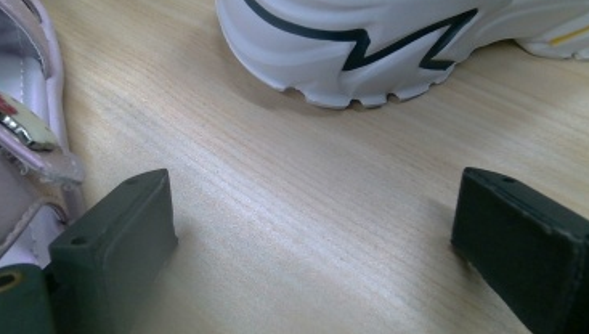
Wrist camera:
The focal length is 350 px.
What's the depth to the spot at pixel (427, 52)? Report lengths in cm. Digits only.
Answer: 11.3
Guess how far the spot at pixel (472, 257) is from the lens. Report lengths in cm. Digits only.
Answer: 8.7
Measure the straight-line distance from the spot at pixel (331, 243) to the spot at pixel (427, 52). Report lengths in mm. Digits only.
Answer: 68
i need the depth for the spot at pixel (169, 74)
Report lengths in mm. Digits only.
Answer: 131
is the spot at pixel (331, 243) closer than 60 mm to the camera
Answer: no
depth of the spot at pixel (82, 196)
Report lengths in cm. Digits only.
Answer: 10.3
